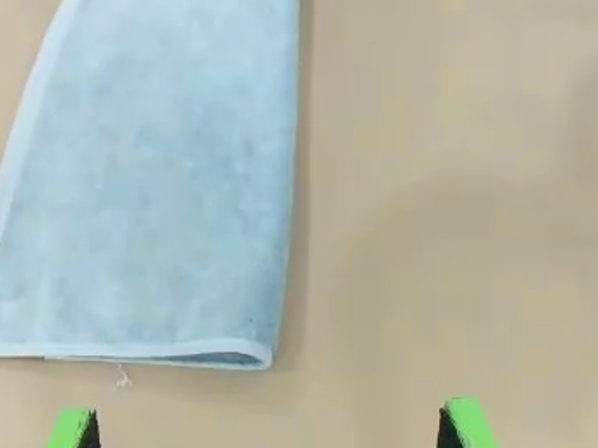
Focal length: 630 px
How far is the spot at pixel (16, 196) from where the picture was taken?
15.4 in.
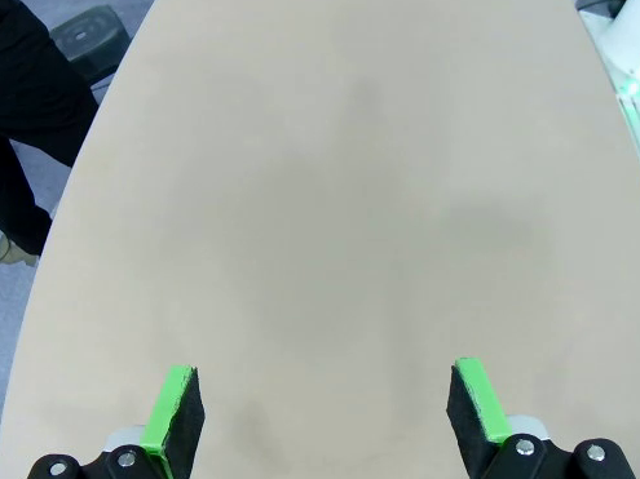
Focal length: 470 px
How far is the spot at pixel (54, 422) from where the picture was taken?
12.4 in.
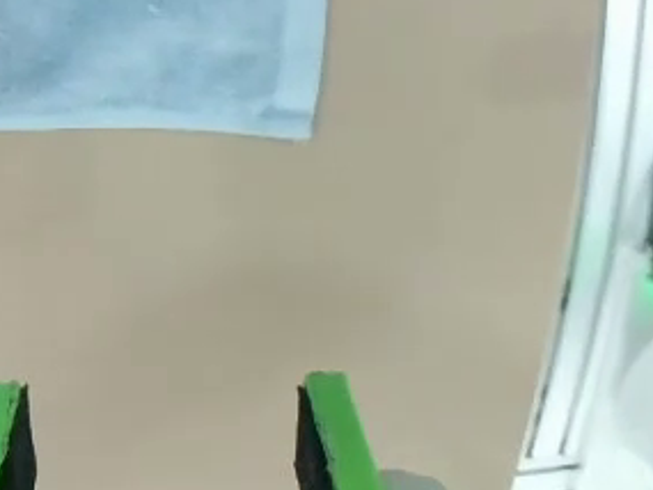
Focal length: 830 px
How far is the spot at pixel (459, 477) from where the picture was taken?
17.8 in.
